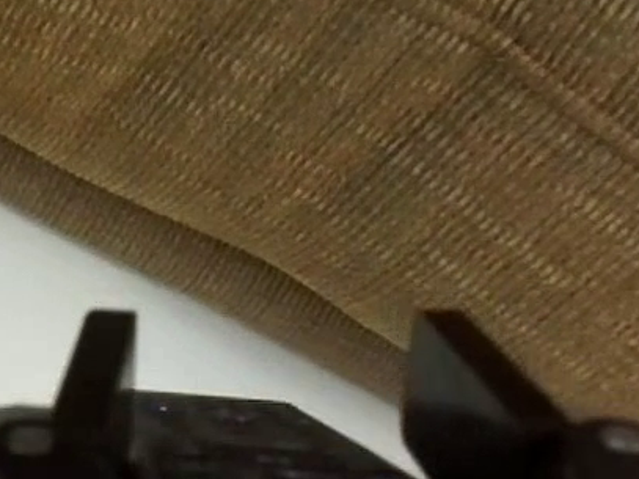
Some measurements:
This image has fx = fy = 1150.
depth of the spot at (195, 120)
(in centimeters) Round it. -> 39
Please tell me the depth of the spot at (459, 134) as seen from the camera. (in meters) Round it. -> 0.38
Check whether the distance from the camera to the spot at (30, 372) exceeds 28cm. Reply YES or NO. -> YES
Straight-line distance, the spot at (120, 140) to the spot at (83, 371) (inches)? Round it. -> 11
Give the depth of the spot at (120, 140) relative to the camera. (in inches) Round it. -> 16
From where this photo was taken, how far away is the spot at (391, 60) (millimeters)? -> 374
